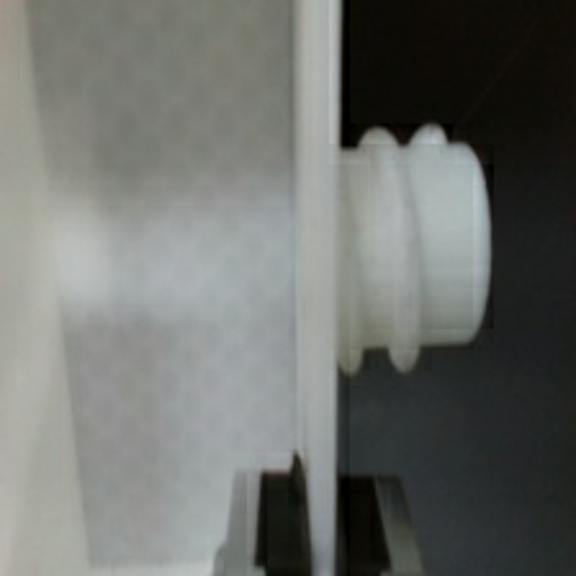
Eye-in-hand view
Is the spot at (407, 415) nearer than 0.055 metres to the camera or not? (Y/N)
N
